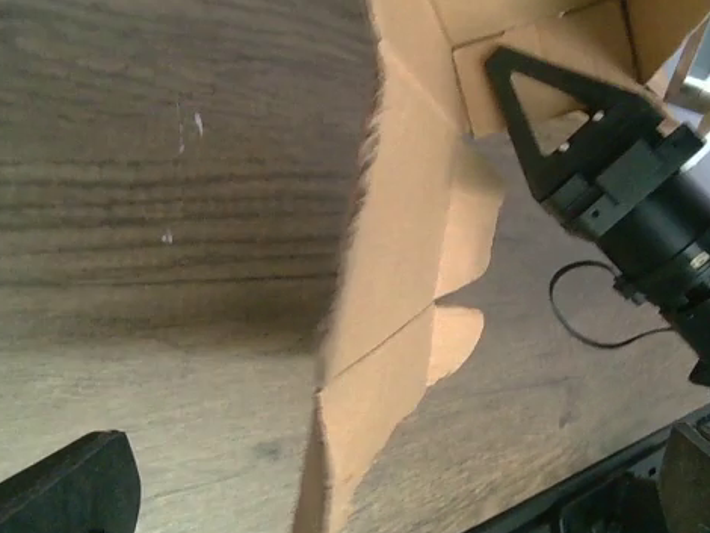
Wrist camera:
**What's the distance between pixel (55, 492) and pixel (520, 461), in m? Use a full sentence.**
The 3D distance between pixel (55, 492) and pixel (520, 461) comes to 0.416 meters.

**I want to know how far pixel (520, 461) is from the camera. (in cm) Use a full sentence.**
Pixel (520, 461) is at a depth of 44.2 centimeters.

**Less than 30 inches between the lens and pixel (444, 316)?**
yes

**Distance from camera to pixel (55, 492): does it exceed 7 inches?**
no

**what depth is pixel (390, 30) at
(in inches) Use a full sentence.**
Pixel (390, 30) is at a depth of 6.0 inches.

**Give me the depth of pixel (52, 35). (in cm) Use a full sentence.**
Relative to the camera, pixel (52, 35) sits at a depth of 27.2 centimeters.

